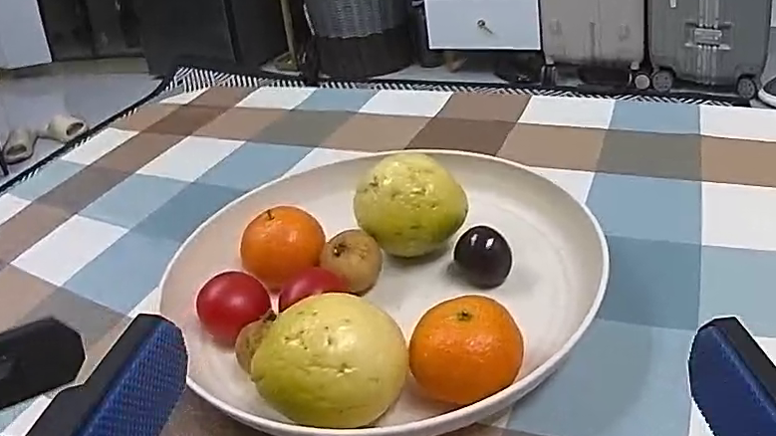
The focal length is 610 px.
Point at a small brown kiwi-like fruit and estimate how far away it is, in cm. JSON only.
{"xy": [351, 256], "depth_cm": 26.4}
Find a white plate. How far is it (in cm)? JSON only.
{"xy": [556, 287], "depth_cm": 26.5}
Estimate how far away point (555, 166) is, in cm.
38.0
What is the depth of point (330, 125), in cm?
47.8
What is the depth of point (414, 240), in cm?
28.1
